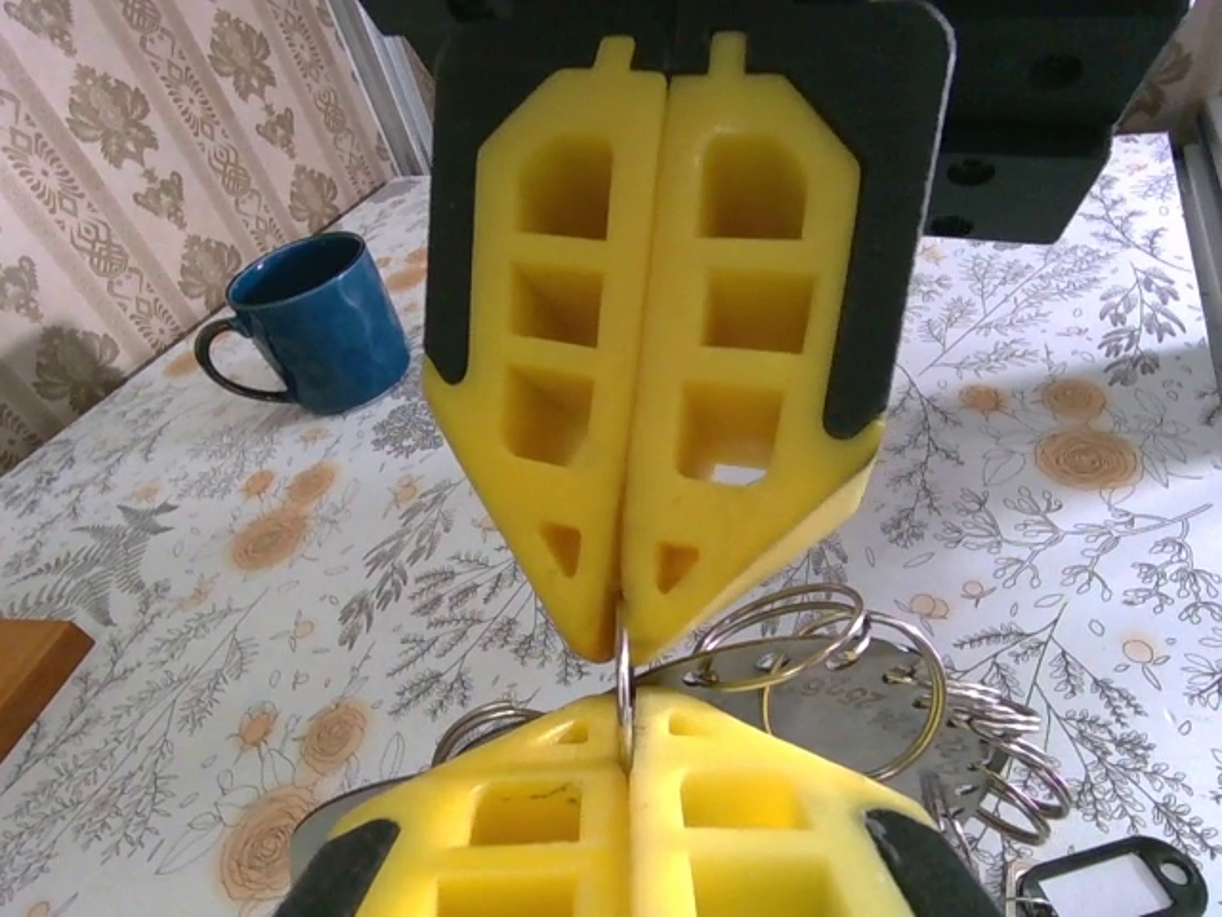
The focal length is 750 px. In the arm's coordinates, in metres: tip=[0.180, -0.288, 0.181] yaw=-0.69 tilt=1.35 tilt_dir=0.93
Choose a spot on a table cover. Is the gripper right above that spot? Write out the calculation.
Table cover: pixel (1070, 344)
Going straight down, the gripper lands at: (631, 731)
Error right in the picture ≈ 0.198 m
Error up in the picture ≈ 0.275 m
Picture right, in the arm's axes = (cos(yaw), sin(yaw)) = (cos(-0.69), sin(-0.69)) = (0.771, -0.637)
Picture up, in the arm's axes = (-sin(yaw), cos(yaw)) = (0.637, 0.771)
Move = error right · picture right + error up · picture up = 0.198 · (0.771, -0.637) + 0.275 · (0.637, 0.771) = (0.328, 0.086) m
Target = tip + move = (0.180, -0.288) + (0.328, 0.086) = (0.508, -0.202) m
Length of the move = √(0.328² + 0.086²) = 0.339 m
Lined up (within 0.02 m)? 0.339 ≥ 0.02, so no
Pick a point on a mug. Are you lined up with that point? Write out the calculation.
Mug: pixel (306, 321)
Going straight down, the gripper lands at: (631, 731)
Error right in the picture ≈ -0.201 m
Error up in the picture ≈ 0.330 m
Picture right, in the arm's axes = (cos(yaw), sin(yaw)) = (cos(-0.69), sin(-0.69)) = (0.771, -0.637)
Picture up, in the arm's axes = (-sin(yaw), cos(yaw)) = (0.637, 0.771)
Move = error right · picture right + error up · picture up = -0.201 · (0.771, -0.637) + 0.330 · (0.637, 0.771) = (0.055, 0.382) m
Target = tip + move = (0.180, -0.288) + (0.055, 0.382) = (0.235, 0.094) m
Length of the move = √(0.055² + 0.382²) = 0.386 m
Lined up (within 0.02 m)? 0.386 ≥ 0.02, so no
